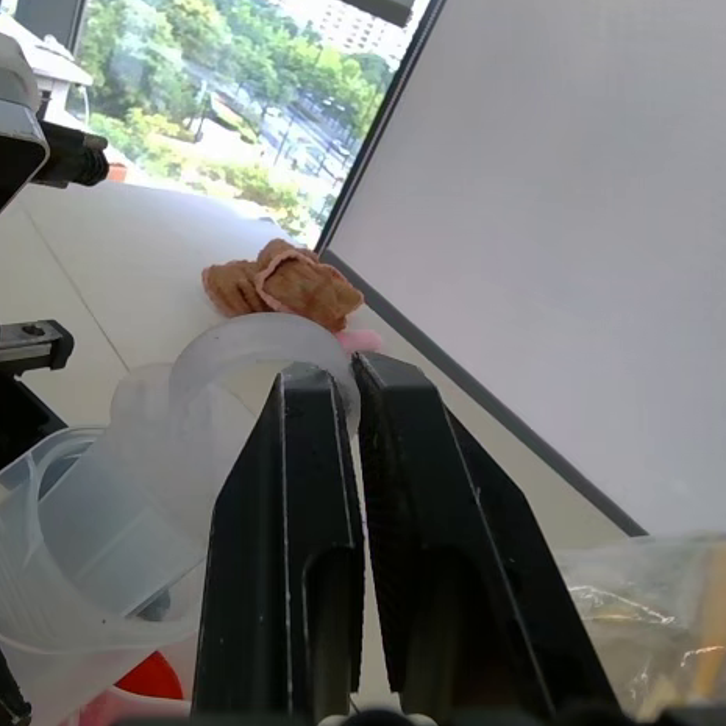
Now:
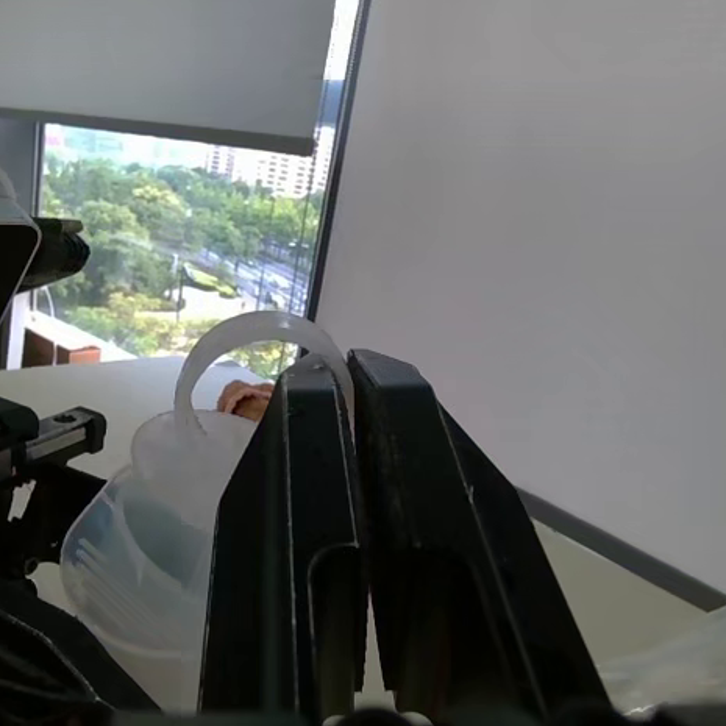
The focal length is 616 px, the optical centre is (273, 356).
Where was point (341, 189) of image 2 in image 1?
[415, 70]
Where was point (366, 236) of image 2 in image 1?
[421, 122]
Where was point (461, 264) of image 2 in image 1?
[507, 177]
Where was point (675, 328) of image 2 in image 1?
[684, 291]
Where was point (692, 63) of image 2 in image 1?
out of view
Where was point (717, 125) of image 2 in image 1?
out of view
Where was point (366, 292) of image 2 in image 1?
[405, 179]
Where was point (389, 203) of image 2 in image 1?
[454, 95]
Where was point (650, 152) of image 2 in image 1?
out of view
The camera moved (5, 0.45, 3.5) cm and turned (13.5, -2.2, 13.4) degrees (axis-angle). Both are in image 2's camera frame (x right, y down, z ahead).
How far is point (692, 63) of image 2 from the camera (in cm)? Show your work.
Match in image 1: out of view, so can't triangulate
Depth by eye ≈ 54.0 cm
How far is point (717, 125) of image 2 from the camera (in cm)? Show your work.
Match in image 1: out of view, so can't triangulate
Depth by eye ≈ 52.8 cm
